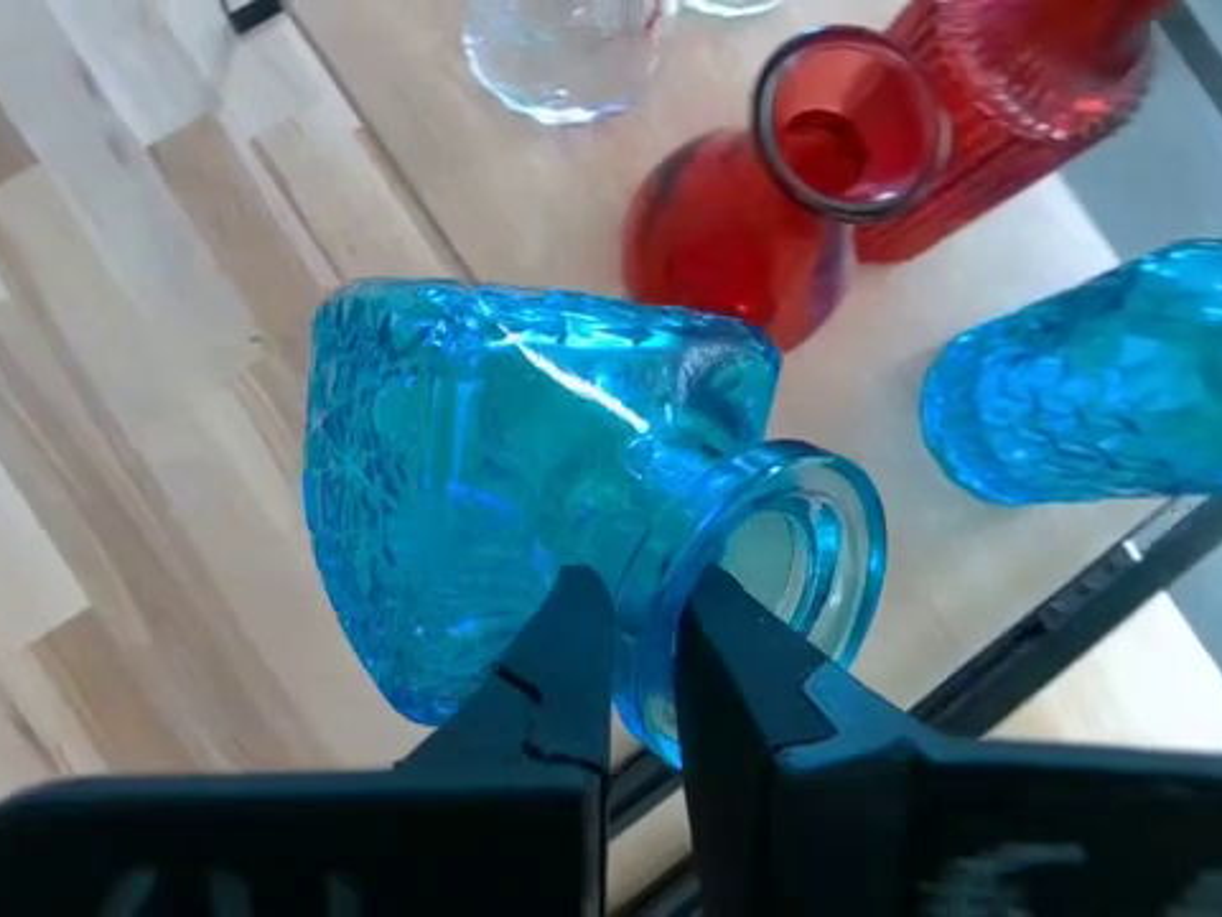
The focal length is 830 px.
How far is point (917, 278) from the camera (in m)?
0.281
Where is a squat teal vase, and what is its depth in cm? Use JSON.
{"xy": [1159, 383], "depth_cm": 19.9}
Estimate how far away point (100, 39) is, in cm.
40.2
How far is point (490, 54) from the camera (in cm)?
25.1
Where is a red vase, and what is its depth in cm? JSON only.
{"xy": [1034, 64], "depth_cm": 18.7}
